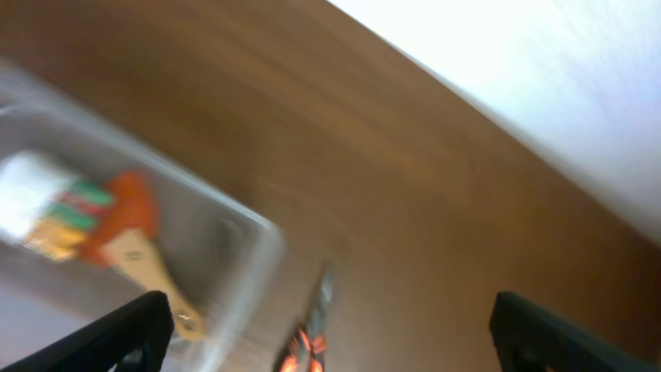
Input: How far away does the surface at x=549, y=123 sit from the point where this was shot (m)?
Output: Roughly 0.458 m.
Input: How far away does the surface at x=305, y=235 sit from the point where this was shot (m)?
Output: Roughly 0.396 m.
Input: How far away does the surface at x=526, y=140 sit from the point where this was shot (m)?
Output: Roughly 0.494 m.
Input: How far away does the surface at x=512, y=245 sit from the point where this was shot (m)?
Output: Roughly 0.473 m.
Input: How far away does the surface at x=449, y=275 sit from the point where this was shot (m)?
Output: Roughly 0.443 m.
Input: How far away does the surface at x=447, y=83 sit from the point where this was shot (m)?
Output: Roughly 0.469 m.
